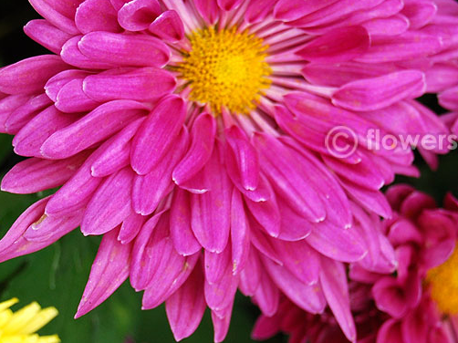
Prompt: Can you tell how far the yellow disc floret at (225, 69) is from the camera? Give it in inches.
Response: 7.0 inches

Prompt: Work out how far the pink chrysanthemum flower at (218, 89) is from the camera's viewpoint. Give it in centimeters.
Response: 17.6 centimeters

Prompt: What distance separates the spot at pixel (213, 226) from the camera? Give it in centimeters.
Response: 16.6 centimeters

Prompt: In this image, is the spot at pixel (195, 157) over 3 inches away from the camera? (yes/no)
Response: yes

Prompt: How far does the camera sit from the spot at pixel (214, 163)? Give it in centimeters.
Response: 17.1 centimeters

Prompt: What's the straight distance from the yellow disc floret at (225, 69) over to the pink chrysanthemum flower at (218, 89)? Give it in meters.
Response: 0.003 meters

